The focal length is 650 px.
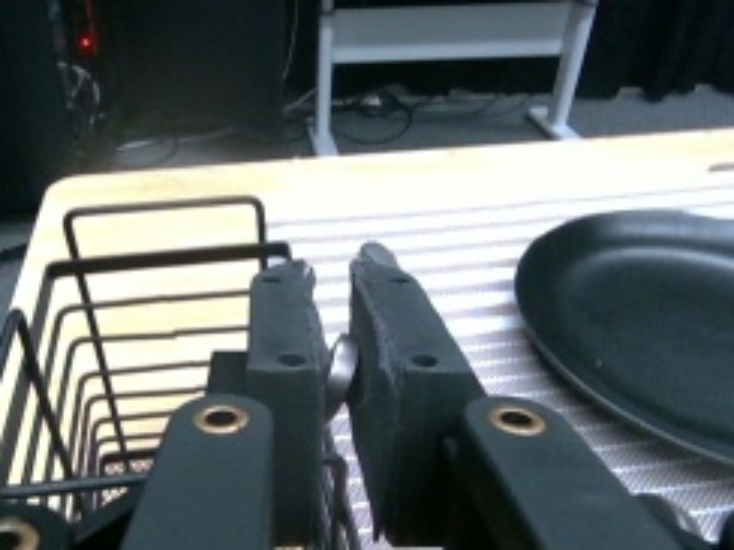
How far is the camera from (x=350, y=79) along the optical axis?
85.77 inches

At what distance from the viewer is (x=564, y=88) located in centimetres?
202.1

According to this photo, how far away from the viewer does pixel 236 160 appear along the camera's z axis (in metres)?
1.844

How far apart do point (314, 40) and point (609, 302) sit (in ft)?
5.446

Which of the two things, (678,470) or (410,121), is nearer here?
(678,470)

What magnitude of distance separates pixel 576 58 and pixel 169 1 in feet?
3.776

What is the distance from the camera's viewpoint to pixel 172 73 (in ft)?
5.827

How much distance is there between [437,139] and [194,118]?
0.730 metres

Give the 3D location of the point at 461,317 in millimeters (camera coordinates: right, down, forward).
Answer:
(54, 25, 399)

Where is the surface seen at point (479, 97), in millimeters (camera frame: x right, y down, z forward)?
(370, -599, 2287)

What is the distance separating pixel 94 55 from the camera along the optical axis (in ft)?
5.724

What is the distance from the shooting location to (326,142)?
1874 mm

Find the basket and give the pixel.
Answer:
(124,293)

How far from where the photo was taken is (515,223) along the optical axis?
0.486 meters

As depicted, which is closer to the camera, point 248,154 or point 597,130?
point 248,154

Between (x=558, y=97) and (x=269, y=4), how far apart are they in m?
0.950

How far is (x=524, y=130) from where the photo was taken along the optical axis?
2105mm

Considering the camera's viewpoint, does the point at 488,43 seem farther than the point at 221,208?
Yes
